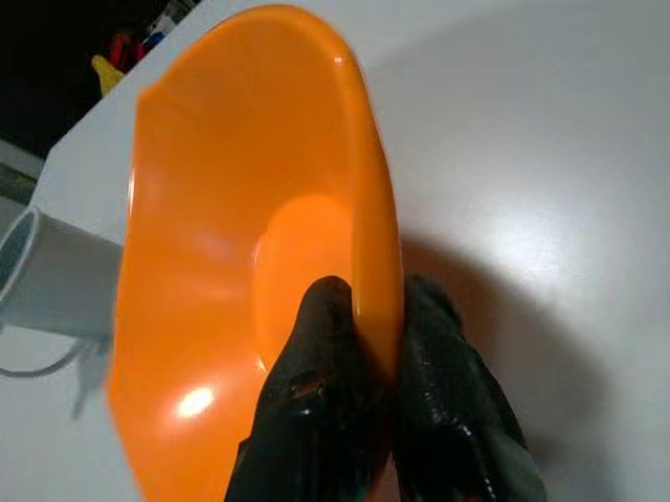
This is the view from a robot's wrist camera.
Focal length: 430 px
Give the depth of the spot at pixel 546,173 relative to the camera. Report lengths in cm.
15.9
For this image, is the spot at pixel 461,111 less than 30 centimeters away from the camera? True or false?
true
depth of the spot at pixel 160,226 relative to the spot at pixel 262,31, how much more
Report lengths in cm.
9.2
